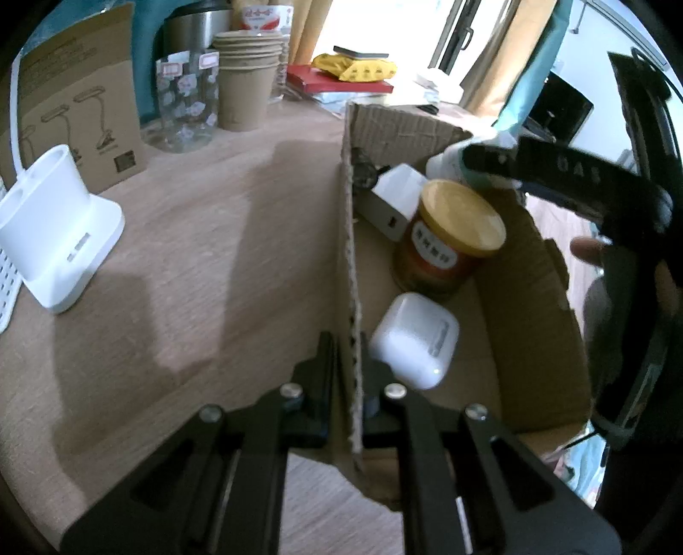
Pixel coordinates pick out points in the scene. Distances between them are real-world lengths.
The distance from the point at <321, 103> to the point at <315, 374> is 375mm.
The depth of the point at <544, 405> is 100mm.
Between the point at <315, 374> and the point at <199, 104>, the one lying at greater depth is the point at <199, 104>.
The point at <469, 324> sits 165mm from the camera.
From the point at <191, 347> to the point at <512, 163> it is 207mm.
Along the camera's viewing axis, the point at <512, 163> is 114mm out.
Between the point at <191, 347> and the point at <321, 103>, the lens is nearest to the point at <191, 347>.
